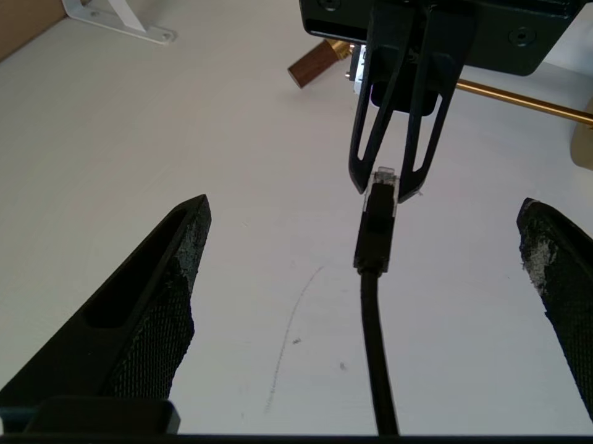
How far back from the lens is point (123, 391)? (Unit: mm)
About 70 millimetres.
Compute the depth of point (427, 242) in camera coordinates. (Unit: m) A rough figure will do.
About 0.42 metres.
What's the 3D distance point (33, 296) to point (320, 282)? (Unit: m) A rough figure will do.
About 0.24 metres.
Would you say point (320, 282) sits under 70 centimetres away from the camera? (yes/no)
Yes.
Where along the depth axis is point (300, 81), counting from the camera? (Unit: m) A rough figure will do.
About 0.49 metres.
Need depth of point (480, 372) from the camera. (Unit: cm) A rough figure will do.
About 34 centimetres.
